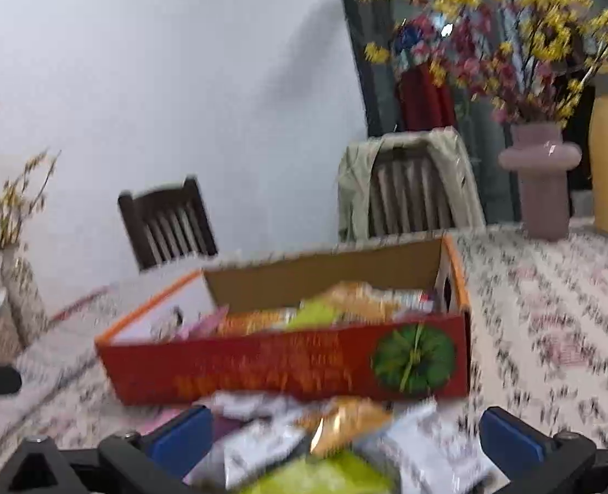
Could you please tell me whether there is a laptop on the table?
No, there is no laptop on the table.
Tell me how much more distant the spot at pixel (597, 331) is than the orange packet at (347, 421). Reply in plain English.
Something like 7.0 centimetres.
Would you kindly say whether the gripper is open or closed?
The gripper is open.
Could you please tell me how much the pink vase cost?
I can't tell its price from the photo.
